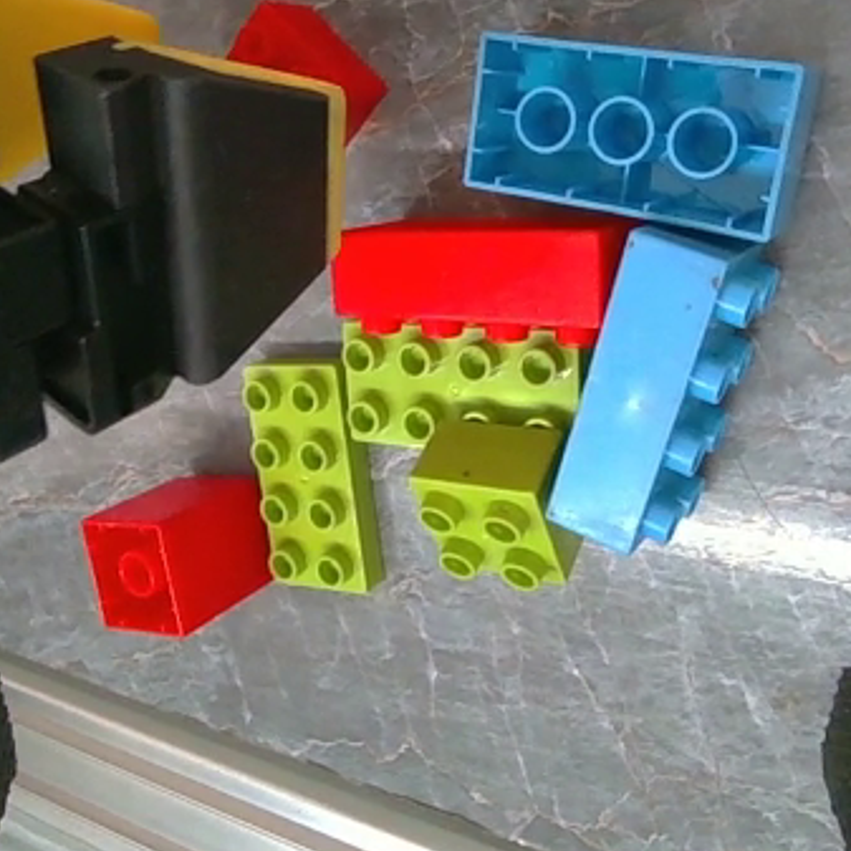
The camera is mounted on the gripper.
Q: Which should a helper touch first if told to work through the objects from left to right in this photo, the long red brick at x=478, y=273 or the blue brick at x=637, y=135?
A: the long red brick
Q: In a horizontally flipped copy of this image, which side of the blue brick at x=637, y=135 would the long red brick at x=478, y=273 be on, left or right?
A: right
Q: Turn the image a quarter turn anticlockwise: which of the blue brick at x=637, y=135 or the long red brick at x=478, y=273 is then nearer the left-hand edge?
A: the blue brick
